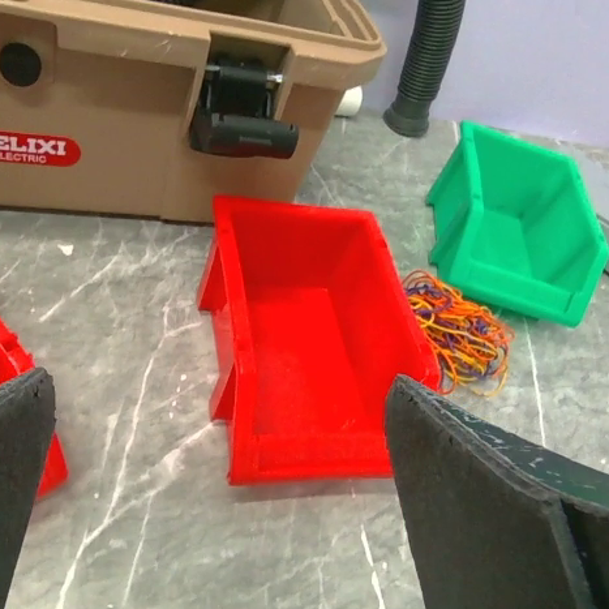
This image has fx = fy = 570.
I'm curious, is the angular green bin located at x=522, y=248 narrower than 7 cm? no
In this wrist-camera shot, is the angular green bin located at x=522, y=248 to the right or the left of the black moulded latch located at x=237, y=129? right
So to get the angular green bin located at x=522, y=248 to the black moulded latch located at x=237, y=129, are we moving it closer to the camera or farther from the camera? closer
